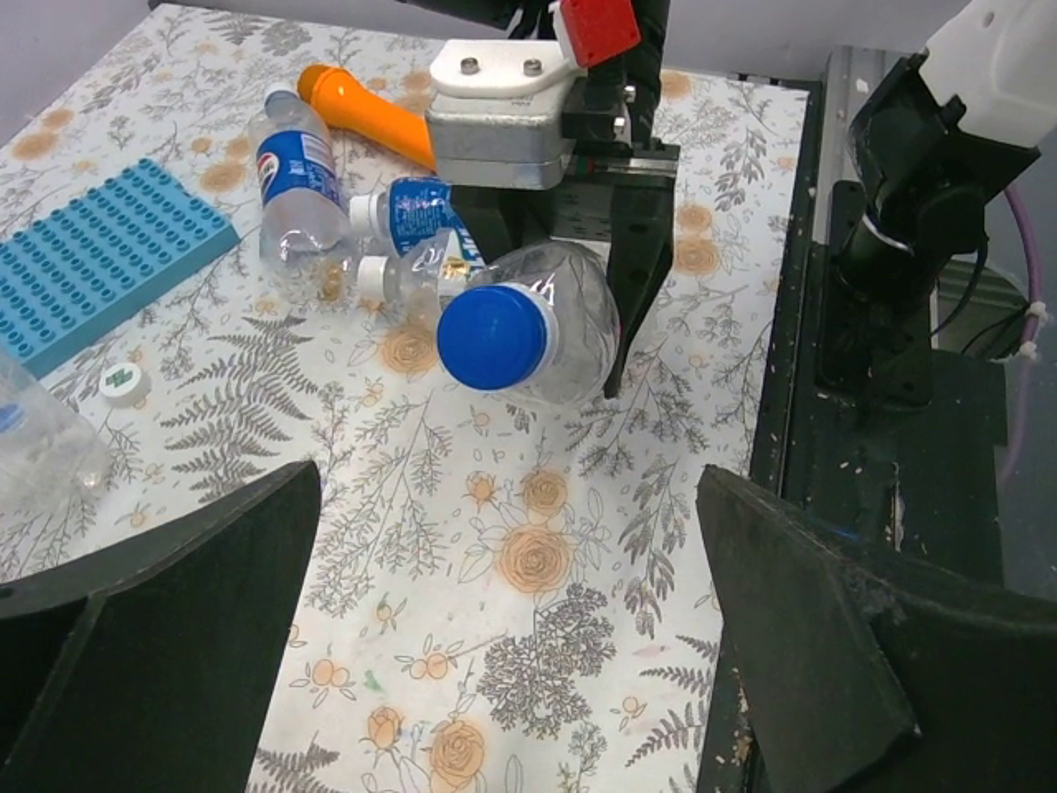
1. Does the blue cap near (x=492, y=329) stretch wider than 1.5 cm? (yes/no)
yes
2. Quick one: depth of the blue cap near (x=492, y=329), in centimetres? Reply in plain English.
Relative to the camera, the blue cap near (x=492, y=329) sits at a depth of 18.2 cm.
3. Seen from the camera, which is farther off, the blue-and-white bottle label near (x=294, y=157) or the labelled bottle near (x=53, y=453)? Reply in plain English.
In terms of distance to the camera, between the blue-and-white bottle label near (x=294, y=157) and the labelled bottle near (x=53, y=453) the larger belongs to the blue-and-white bottle label.
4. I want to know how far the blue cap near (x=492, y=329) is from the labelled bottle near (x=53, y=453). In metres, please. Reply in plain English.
From the blue cap near (x=492, y=329) to the labelled bottle near (x=53, y=453) it is 0.367 m.
